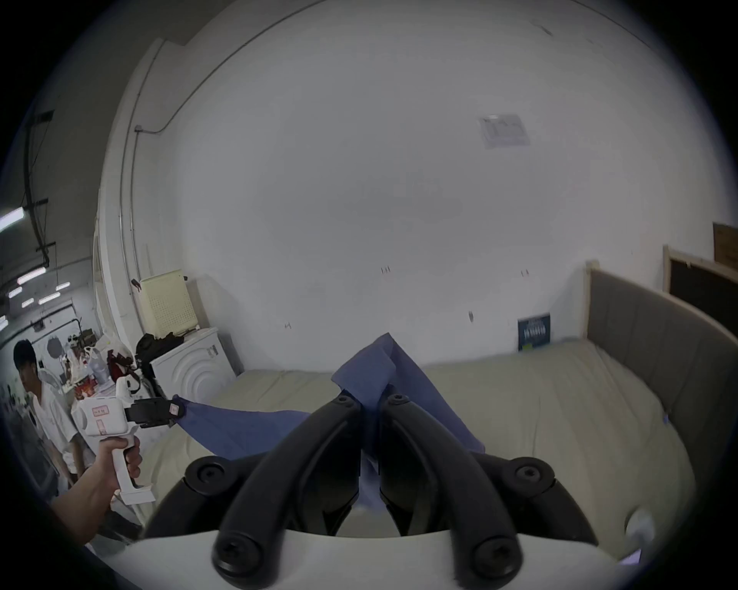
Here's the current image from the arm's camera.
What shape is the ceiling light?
The ceiling lights are long and straight, like bars.
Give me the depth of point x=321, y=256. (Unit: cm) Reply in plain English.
I'd estimate 103.9 centimeters.
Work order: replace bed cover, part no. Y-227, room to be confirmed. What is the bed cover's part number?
The part number is Y-227.
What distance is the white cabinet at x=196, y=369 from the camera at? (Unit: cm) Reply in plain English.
Depth: 106.6 centimeters.
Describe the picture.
A fisheye view shows black gripper jaws holding a blue cloth over a bed, with a hand-held white gripper holding the cloth on the left.
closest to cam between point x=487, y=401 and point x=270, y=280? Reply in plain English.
Point x=487, y=401, I think.
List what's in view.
Bed, headboard, blue cloth, grippers, washing machine, person, ceiling lights
